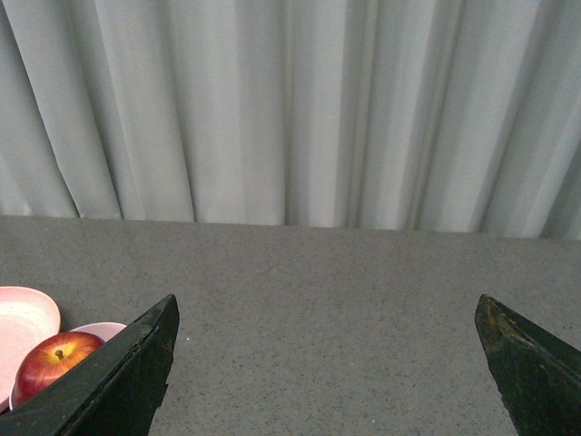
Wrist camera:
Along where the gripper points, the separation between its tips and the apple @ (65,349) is 14.6 centimeters.
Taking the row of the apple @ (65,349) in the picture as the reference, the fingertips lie above it.
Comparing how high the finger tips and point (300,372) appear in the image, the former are higher.
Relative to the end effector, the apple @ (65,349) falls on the left.
